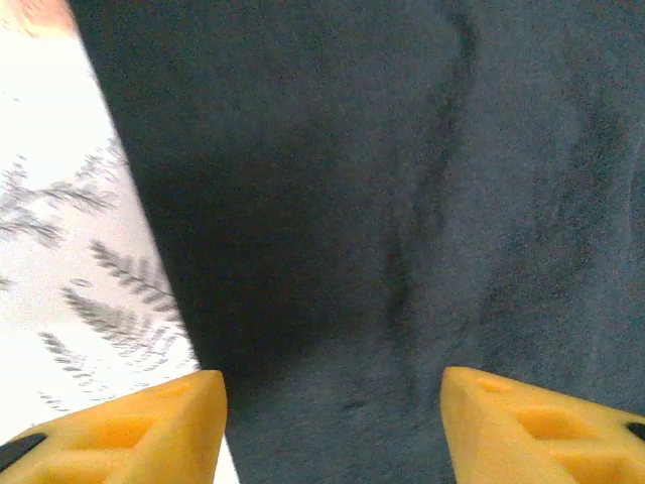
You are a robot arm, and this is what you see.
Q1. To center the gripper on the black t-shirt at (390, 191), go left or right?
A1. Right

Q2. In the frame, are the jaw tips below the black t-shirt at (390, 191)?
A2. Yes

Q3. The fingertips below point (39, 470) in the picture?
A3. No

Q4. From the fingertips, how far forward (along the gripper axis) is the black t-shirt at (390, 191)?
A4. Around 3.1 in

